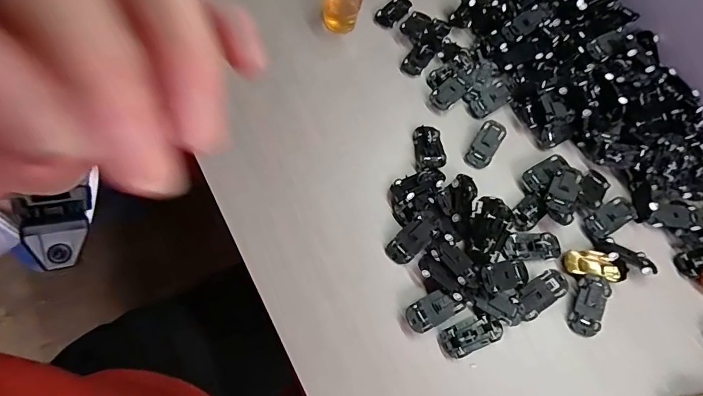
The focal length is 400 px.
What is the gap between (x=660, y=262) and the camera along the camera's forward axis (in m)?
0.461

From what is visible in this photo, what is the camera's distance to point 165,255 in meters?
1.154

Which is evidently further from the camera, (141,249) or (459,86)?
(141,249)

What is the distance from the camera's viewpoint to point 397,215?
0.456 meters

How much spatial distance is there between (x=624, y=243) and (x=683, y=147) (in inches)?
5.54

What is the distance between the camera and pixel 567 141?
519mm

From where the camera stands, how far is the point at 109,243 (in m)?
1.091

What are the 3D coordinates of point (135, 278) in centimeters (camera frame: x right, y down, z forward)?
(-60.1, 22.5, 113.0)

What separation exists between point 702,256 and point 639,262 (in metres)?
0.079

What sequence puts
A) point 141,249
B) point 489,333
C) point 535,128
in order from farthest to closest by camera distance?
point 141,249 > point 535,128 > point 489,333

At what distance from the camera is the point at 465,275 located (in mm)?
421

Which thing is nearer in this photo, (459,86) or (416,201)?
(416,201)

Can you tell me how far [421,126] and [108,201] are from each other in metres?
0.919

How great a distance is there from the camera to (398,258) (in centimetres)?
43.8

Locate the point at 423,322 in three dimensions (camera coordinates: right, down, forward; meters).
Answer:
(0.072, 0.125, 0.407)

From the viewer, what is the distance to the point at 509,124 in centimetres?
51.8

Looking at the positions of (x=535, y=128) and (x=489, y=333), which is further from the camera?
(x=535, y=128)

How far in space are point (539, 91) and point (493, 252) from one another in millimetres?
227

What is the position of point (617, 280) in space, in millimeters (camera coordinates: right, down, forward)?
(292, 90, 446)

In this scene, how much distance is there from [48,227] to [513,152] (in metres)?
0.466

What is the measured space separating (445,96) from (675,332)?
36.5 centimetres

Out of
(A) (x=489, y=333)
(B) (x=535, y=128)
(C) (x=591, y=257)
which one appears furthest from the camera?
(B) (x=535, y=128)

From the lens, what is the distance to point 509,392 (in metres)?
0.409
